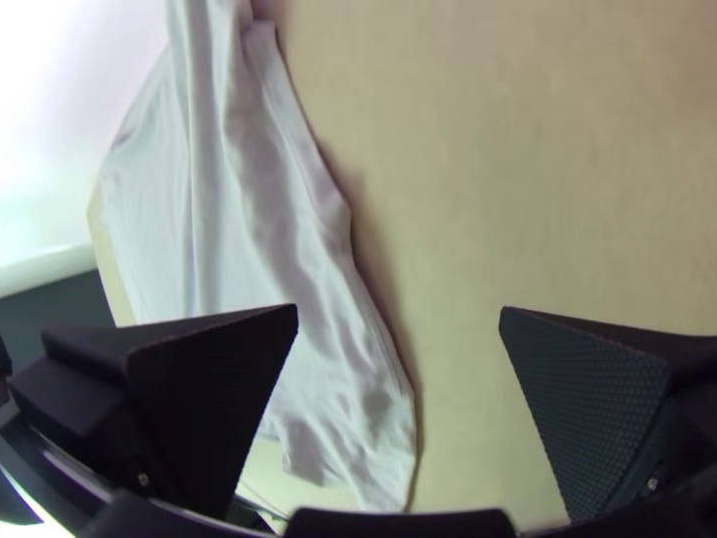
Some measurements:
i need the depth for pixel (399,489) That's 305 millimetres.
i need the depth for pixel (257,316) That's 87 millimetres.
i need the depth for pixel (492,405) That's 221 millimetres.
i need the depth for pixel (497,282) That's 195 millimetres.
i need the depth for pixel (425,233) That's 212 millimetres.
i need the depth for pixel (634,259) That's 145 millimetres.
